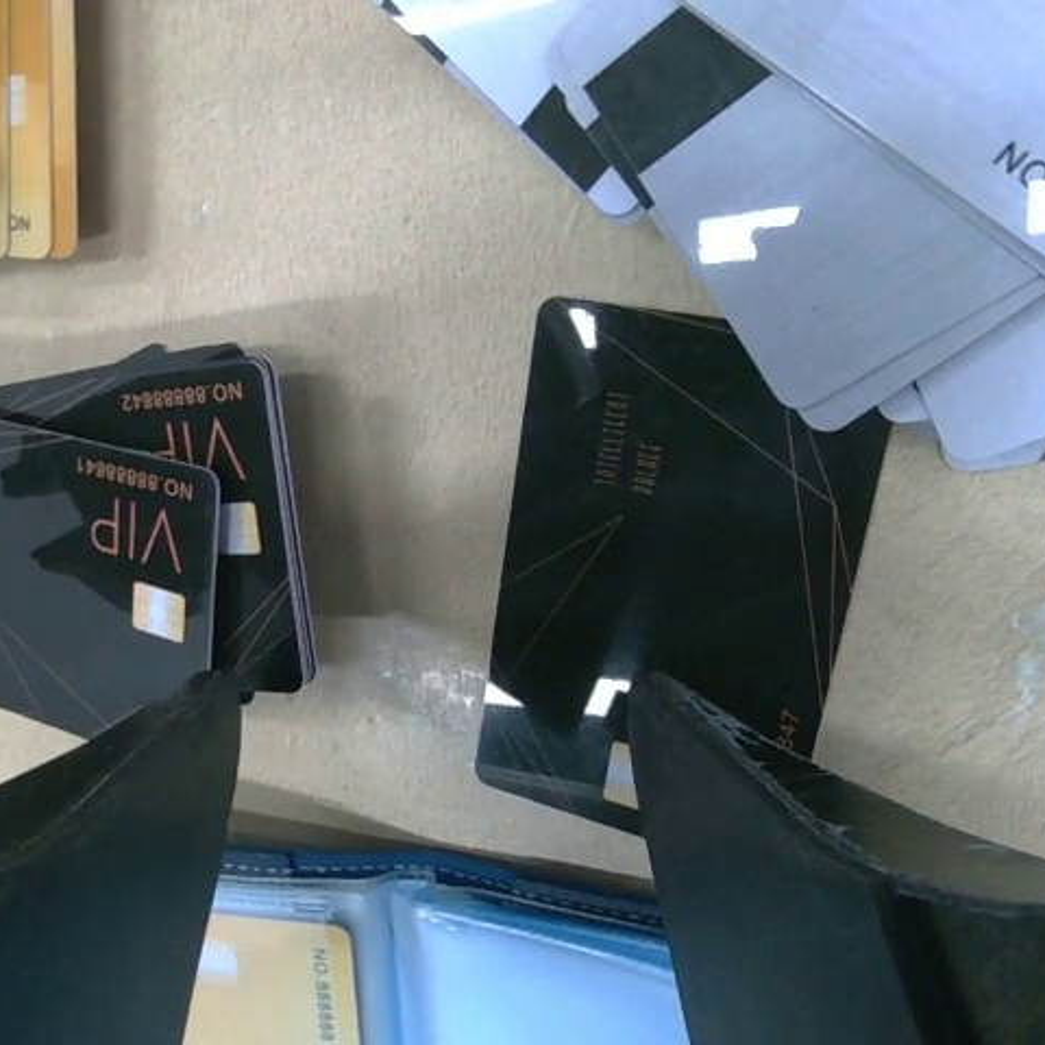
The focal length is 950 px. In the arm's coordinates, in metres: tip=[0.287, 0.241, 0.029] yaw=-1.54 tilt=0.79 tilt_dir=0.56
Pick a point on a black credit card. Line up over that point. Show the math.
Black credit card: pixel (188, 414)
Where the gripper would land: (486, 669)
Error right in the picture ≈ -0.041 m
Error up in the picture ≈ 0.044 m
Picture right, in the arm's axes = (cos(yaw), sin(yaw)) = (cos(-1.54), sin(-1.54)) = (0.031, -1.000)
Picture up, in the arm's axes = (-sin(yaw), cos(yaw)) = (1.000, 0.031)
Move = error right × picture right + error up × picture up = -0.041 × (0.031, -1.000) + 0.044 × (1.000, 0.031) = (0.043, 0.042) m
Target = tip + move = (0.287, 0.241) + (0.043, 0.042) = (0.330, 0.283) m
Distance to move = √(0.043² + 0.042²) = 0.060 m
Lined up before moving (within 0.02 m)? 0.060 ≥ 0.02, so no
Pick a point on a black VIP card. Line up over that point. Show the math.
Black VIP card: pixel (689, 499)
Where the gripper would land: (486, 669)
Error right in the picture ≈ 0.034 m
Error up in the picture ≈ 0.032 m
Picture right, in the arm's axes = (cos(yaw), sin(yaw)) = (cos(-1.54), sin(-1.54)) = (0.031, -1.000)
Picture up, in the arm's axes = (-sin(yaw), cos(yaw)) = (1.000, 0.031)
Move = error right × picture right + error up × picture up = 0.034 × (0.031, -1.000) + 0.032 × (1.000, 0.031) = (0.033, -0.033) m
Target = tip + move = (0.287, 0.241) + (0.033, -0.033) = (0.320, 0.208) m
Distance to move = √(0.033² + (-0.033)²) = 0.047 m
Lined up before moving (within 0.02 m)? 0.047 ≥ 0.02, so no
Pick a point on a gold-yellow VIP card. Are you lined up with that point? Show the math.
Gold-yellow VIP card: pixel (277, 980)
Where the gripper would land: (486, 669)
Error right in the picture ≈ -0.036 m
Error up in the picture ≈ -0.062 m
Picture right, in the arm's axes = (cos(yaw), sin(yaw)) = (cos(-1.54), sin(-1.54)) = (0.031, -1.000)
Picture up, in the arm's axes = (-sin(yaw), cos(yaw)) = (1.000, 0.031)
Move = error right × picture right + error up × picture up = -0.036 × (0.031, -1.000) + (-0.062) × (1.000, 0.031) = (-0.063, 0.034) m
Target = tip + move = (0.287, 0.241) + (-0.063, 0.034) = (0.224, 0.275) m
Distance to move = √((-0.063)² + 0.034²) = 0.072 m
Lined up (within 0.02 m)? 0.072 ≥ 0.02, so no
